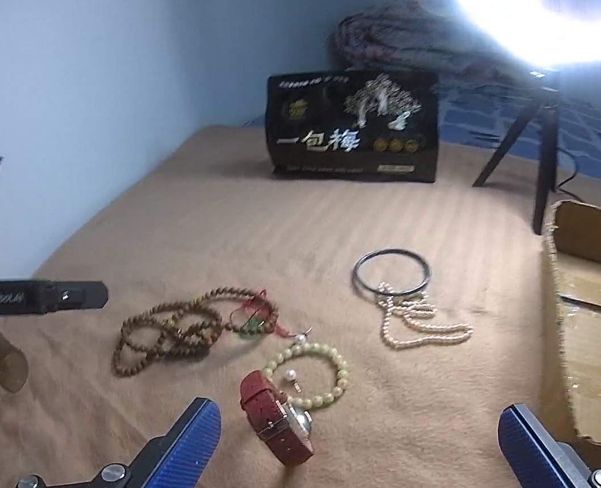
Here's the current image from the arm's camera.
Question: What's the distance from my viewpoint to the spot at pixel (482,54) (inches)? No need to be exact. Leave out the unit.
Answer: 35

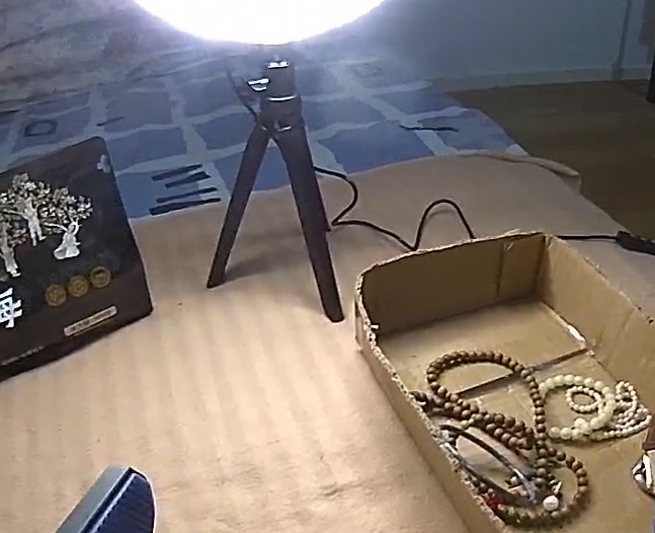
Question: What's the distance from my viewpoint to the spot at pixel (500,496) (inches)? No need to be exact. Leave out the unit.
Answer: 13

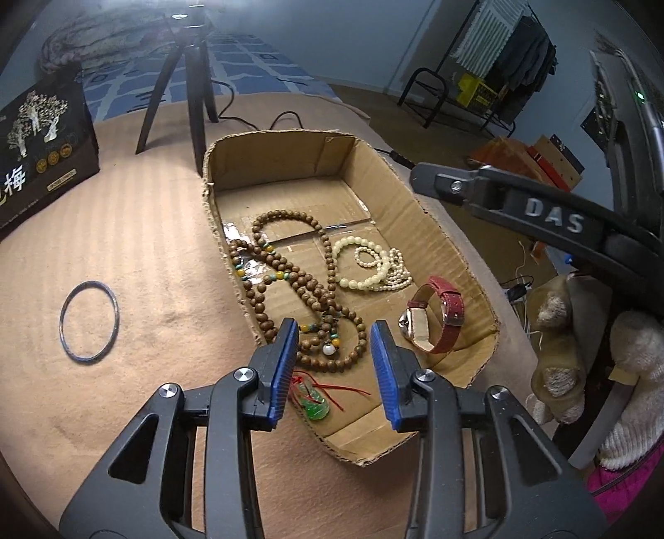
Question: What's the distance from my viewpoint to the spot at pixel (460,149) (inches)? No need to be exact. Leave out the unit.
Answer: 60

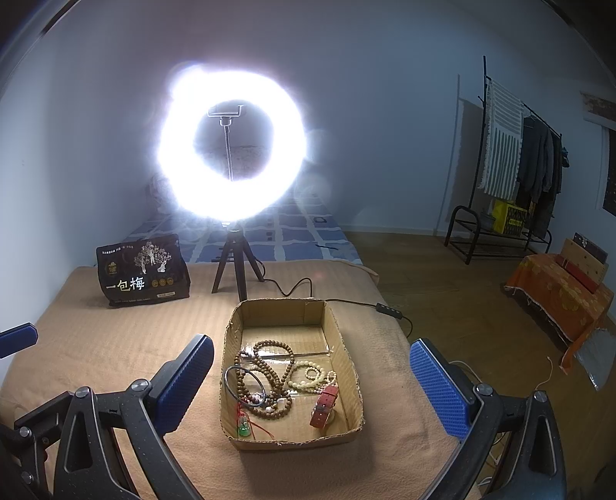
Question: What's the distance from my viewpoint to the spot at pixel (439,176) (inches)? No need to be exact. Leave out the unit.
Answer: 68

